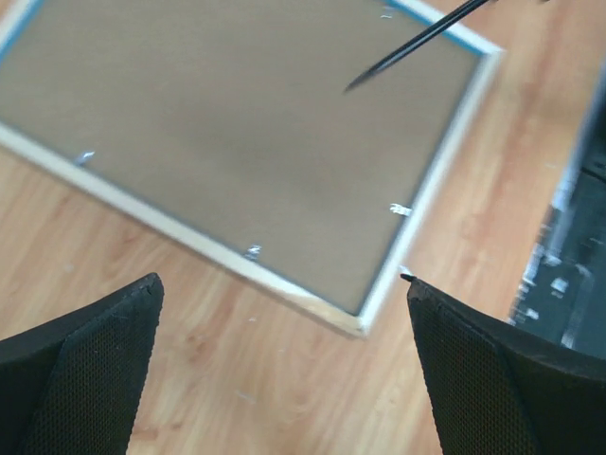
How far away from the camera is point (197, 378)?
0.368m

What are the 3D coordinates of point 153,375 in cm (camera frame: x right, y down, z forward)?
(-13.6, 13.5, 36.3)

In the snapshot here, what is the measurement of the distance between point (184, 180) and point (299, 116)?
0.129 m

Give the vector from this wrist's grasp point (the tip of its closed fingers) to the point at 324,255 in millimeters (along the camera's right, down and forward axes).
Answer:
(27, 7, 243)

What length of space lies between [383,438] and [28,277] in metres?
0.361

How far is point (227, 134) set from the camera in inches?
15.41

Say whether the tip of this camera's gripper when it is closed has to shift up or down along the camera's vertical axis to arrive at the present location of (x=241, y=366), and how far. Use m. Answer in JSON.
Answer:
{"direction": "down", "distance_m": 0.109}

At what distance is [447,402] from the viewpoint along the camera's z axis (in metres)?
0.113

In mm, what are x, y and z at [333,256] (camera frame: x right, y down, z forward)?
(29, 28, 393)

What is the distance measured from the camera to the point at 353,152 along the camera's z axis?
16.13 inches

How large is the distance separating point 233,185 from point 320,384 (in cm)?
20.5

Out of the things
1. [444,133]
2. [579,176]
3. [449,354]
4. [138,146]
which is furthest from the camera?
[579,176]

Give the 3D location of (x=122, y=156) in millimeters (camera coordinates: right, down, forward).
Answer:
(-168, -66, 373)

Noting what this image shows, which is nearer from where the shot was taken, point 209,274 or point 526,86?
point 209,274

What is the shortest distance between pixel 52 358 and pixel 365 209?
0.347 metres

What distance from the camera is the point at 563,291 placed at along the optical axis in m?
0.437

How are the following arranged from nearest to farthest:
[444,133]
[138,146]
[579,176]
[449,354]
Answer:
1. [449,354]
2. [138,146]
3. [444,133]
4. [579,176]

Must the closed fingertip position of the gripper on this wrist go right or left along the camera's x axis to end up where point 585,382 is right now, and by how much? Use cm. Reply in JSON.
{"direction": "right", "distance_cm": 5.0}

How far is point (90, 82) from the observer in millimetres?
378

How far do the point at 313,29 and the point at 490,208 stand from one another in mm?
261

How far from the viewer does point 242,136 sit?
1.290 feet

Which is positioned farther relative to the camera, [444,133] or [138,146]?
[444,133]

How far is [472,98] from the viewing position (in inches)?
17.19

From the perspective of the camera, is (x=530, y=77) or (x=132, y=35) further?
(x=530, y=77)

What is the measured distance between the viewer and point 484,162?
442 mm

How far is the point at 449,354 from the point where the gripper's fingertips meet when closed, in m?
0.062

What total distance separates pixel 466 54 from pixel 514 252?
21.6 cm
